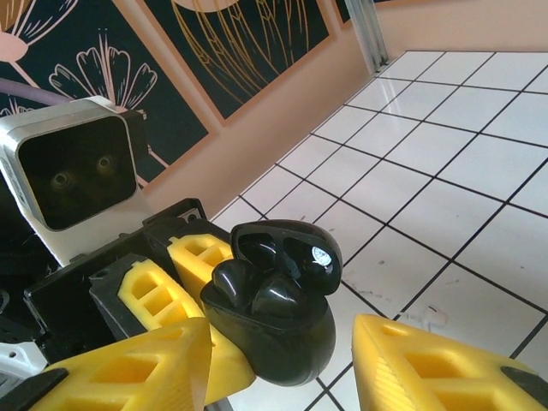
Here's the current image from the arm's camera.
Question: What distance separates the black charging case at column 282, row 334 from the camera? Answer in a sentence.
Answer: The distance between the lens and the black charging case at column 282, row 334 is 9.3 centimetres.

